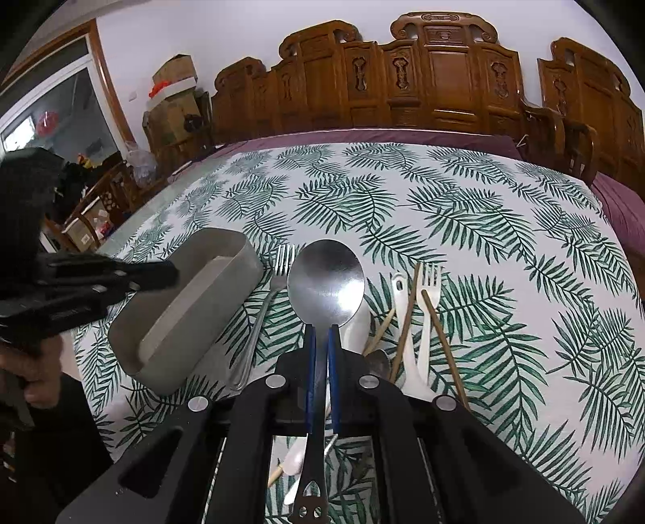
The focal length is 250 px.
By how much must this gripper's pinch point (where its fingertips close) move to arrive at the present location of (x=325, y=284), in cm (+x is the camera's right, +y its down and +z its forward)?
(0.1, -2.9, 0.8)

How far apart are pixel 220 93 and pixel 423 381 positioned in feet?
7.124

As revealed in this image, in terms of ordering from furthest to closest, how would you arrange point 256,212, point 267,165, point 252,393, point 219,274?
1. point 267,165
2. point 256,212
3. point 219,274
4. point 252,393

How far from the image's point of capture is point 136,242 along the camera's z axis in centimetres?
52.6

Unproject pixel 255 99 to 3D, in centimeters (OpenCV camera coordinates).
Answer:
(-45.2, -118.6, 136.9)

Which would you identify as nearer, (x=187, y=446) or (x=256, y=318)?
(x=187, y=446)

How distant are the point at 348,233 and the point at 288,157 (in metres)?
0.419

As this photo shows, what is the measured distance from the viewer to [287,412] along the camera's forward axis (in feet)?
0.228

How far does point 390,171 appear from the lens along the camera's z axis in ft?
1.426

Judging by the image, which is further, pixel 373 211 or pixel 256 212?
pixel 256 212

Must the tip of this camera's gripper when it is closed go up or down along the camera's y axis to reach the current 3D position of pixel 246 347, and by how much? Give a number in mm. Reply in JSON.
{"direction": "down", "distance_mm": 40}

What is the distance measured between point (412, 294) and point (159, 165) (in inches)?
81.34

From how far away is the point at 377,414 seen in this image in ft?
0.218

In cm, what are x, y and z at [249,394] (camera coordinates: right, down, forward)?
(-2.3, 4.0, 7.2)

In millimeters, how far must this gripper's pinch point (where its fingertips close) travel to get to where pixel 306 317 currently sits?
15

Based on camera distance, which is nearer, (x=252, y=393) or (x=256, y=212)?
(x=252, y=393)

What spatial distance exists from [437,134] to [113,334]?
120.9 cm

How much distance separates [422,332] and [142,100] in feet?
8.759

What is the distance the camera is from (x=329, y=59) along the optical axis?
0.990 m

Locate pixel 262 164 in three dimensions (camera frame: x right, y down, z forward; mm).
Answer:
(-167, -306, 646)

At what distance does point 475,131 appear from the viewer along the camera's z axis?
83.3 centimetres

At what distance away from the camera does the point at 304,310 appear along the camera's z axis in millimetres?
134

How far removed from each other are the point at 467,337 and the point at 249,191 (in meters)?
0.498

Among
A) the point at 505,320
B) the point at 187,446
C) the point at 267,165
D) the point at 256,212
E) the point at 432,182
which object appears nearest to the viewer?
the point at 187,446

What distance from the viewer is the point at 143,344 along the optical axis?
263 mm

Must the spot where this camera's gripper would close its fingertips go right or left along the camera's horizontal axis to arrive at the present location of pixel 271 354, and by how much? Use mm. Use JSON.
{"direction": "left", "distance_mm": 48}

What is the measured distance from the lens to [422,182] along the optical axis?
38.5 centimetres
